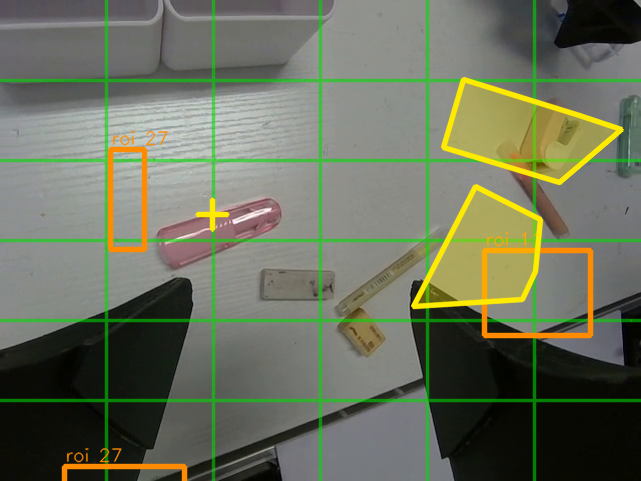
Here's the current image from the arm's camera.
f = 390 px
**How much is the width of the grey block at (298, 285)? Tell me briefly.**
2.2 cm

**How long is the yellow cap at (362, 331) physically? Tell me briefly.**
3.6 cm, roughly.

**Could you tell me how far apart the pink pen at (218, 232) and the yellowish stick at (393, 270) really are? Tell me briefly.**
That's roughly 14.3 cm.

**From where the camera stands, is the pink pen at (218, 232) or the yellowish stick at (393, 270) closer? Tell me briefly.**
Closer: the pink pen

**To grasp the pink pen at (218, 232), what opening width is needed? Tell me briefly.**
My estimate is 2.6 cm.

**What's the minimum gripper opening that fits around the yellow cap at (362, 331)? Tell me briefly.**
My estimate is 2.4 cm.

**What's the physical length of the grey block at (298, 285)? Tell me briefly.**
5.6 cm, roughly.

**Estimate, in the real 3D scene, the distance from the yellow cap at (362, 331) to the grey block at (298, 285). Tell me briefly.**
That's roughly 6.4 cm.

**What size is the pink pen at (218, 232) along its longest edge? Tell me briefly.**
Estimated 8.6 cm.

